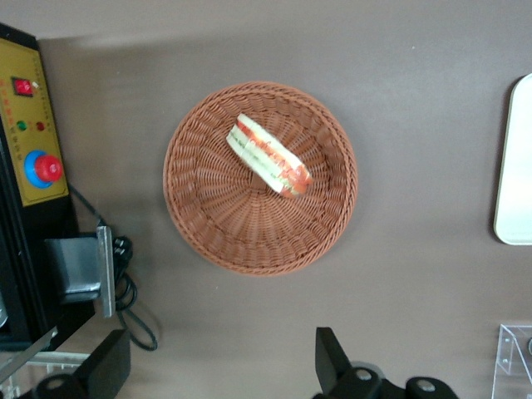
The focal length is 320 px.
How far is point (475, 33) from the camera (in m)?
0.469
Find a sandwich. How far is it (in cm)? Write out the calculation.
Position in the image: (267, 155)
Edges: (254, 172), (280, 143)
Apparent size = √((280 − 254)² + (172 − 143)²) = 39 px
Physical size ≈ 5.1 cm
Distance from the camera = focal length × physical size / apparent size = 320 × 5.1 / 39 = 41.8 cm
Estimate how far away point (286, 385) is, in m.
0.619
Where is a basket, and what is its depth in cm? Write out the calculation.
Position in the image: (199, 216)
Edges: (163, 179), (357, 179)
Apparent size = 357 − 163 = 194 px
Physical size ≈ 29.2 cm
Distance from the camera = focal length × physical size / apparent size = 320 × 29.2 / 194 = 48.2 cm
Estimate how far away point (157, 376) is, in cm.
63.7
